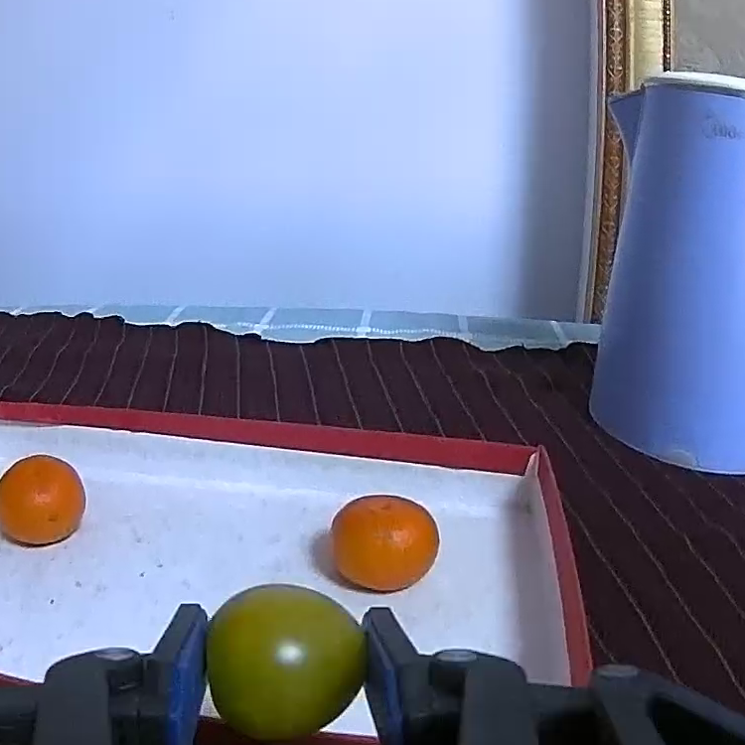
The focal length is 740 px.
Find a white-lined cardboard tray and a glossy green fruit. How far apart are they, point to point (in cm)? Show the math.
White-lined cardboard tray: at (200, 508), depth ~ 36.3 cm
Glossy green fruit: at (283, 647), depth ~ 12.6 cm
Offset across the image ~ 4.3 cm
Depth offset = 36.3 - 12.6 = 23.7 cm
Straight-line distance = sqrt(offset across the image**2 + depth offset**2) = sqrt(4.3**2 + 23.7**2) = 24.1 cm
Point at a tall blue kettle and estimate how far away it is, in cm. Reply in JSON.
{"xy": [713, 356], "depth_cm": 37.9}
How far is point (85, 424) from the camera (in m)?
0.39
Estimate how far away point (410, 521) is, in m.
0.29
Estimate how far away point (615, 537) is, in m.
0.34
